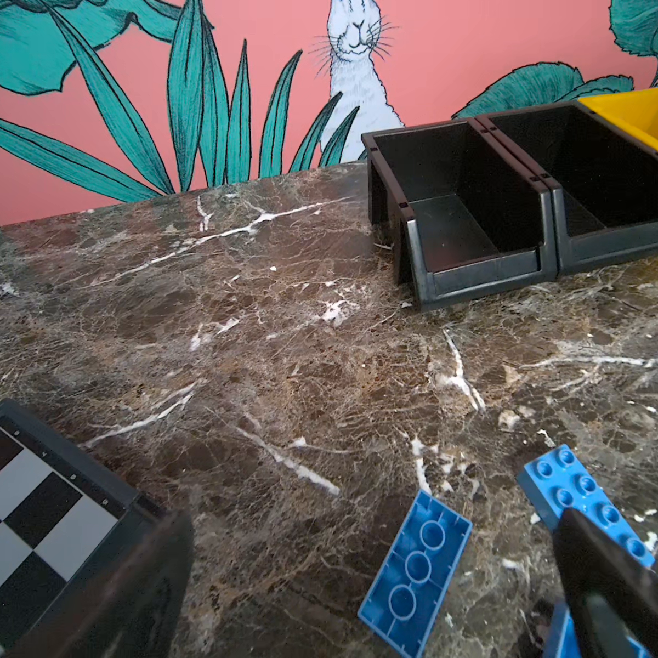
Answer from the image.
Input: Scanning the image right to left, which of the blue lego at 407,593 or the blue brick at 557,483 would the arm reach last?
Output: the blue lego
Input: From the viewpoint of someone standing in front of the camera but facing toward the lens, on which side, left or right, does the blue brick at 557,483 sit relative to the blue lego at 407,593?
Output: left
